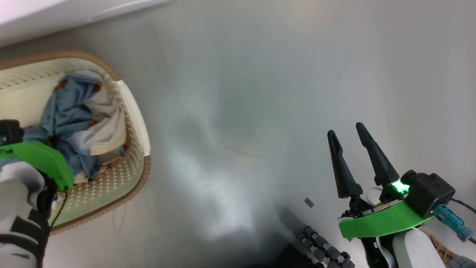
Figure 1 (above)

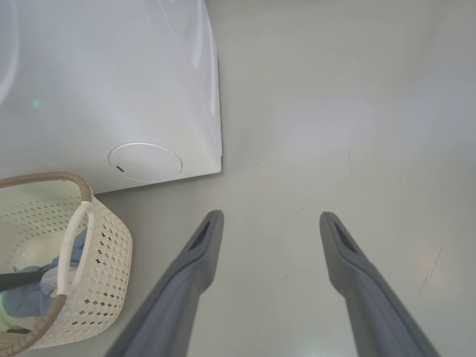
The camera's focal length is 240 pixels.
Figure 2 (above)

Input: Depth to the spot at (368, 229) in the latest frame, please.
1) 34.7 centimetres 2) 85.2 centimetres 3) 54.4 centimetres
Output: 1)
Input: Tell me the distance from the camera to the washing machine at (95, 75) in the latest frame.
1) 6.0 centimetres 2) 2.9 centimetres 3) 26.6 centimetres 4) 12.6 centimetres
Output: 3)
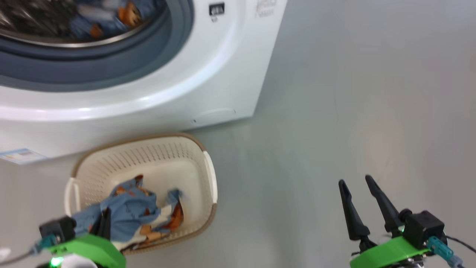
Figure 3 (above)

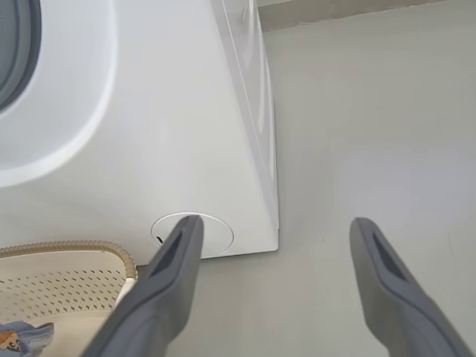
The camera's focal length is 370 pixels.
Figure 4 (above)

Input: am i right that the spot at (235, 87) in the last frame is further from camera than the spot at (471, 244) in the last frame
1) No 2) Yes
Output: 1)
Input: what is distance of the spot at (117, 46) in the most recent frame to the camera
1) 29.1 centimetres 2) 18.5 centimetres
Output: 1)
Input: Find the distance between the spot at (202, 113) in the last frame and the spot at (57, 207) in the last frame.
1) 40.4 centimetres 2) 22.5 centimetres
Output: 2)
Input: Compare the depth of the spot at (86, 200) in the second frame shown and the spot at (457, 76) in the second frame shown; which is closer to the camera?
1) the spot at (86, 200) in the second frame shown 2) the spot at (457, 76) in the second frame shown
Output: 1)
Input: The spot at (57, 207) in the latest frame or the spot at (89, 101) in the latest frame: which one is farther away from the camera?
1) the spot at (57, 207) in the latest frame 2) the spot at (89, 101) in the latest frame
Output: 1)
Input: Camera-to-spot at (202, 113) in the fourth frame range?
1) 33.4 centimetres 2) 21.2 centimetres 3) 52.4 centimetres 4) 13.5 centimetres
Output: 1)
